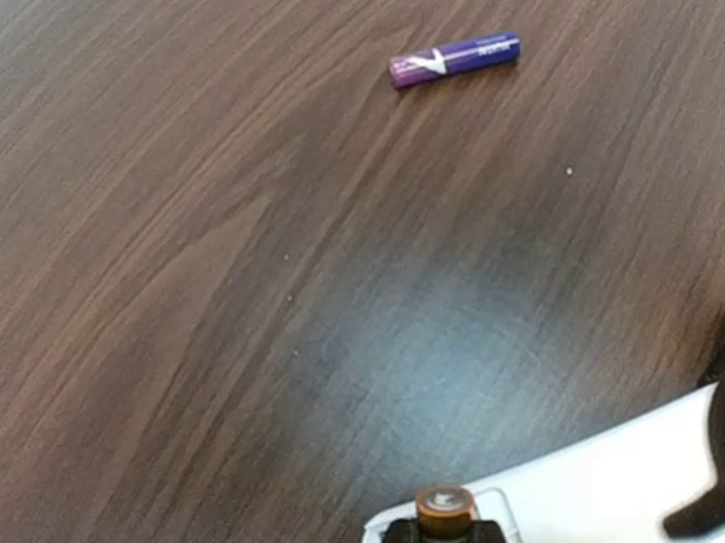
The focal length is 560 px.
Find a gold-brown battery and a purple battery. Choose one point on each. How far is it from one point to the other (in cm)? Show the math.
Gold-brown battery: at (444, 509), depth ≈ 8.8 cm
Purple battery: at (451, 58), depth ≈ 17.2 cm
Gap across the image ≈ 10.6 cm
Depth gap = 17.2 - 8.8 = 8.4 cm
Straight-line distance = √(gap across the image² + depth gap²) = √(10.6² + 8.4²) = 13.5 cm
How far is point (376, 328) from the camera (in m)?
0.14
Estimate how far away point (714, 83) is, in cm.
17.1
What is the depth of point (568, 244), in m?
0.15
